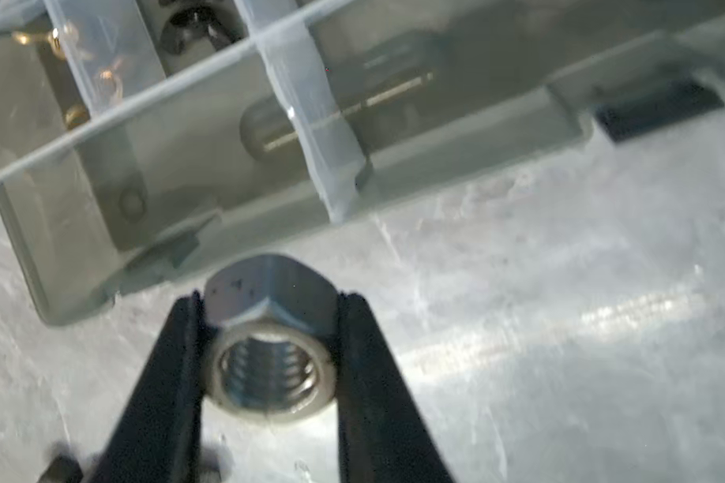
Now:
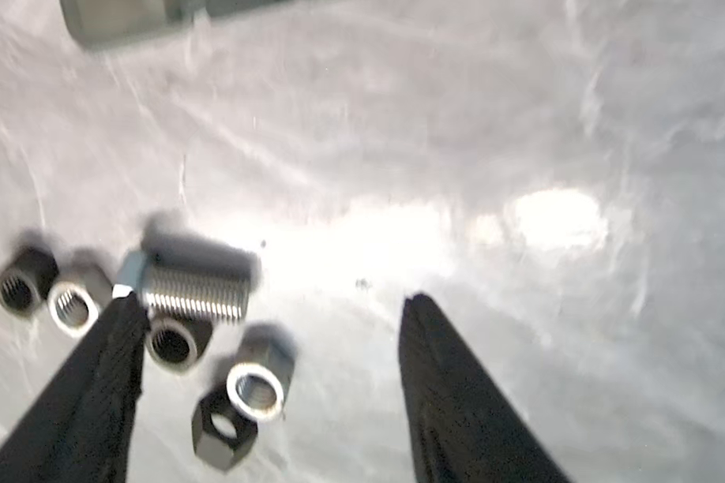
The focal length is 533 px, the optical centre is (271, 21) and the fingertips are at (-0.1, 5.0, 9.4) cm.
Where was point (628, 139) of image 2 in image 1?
[453, 331]
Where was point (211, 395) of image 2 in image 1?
out of view
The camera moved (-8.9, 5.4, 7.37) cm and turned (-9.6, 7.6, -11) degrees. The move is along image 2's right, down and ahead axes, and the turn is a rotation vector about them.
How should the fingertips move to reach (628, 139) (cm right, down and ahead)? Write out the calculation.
In image 1: (453, 331)
Lens distortion: small
Corrected for the turn = (453, 331) rotated by (9.6, -7.6, 11) degrees = (319, 234)
Shift in x = 319 − 628 = -309 px
Pixels from centre = 319 − 271 = 48 px
Depth = (focal length × move right − pixels from centre × move ahead) ÷ shift = (533 × (-8.9) − 48 × 7.37) ÷ (-309) = (-4743.7 − 353.76) ÷ (-309) = -5097.46 ÷ (-309) = 16.5 cm
Right of the camera ≈ 11.1 cm
Down from the camera ≈ 3.4 cm
From the fingertips = (right, down, depth) − fingertips = (11.1, 3.4, 16.5) − (-0.1, 5.0, 9.4) = (11.2, -1.6, 7.1) cm
Between the fingers? no
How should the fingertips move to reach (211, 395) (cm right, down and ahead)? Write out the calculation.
In image 1: out of view, so can't triangulate
Depth ≈ 21.4 cm
Right of the camera ≈ -2.4 cm
Down from the camera ≈ 14.1 cm
From the fingertips = (right, down, depth) − fingertips = (-2.4, 14.1, 21.4) − (-0.1, 5.0, 9.4) = (-2.3, 9.1, 12.0) cm
Between the fingers? no
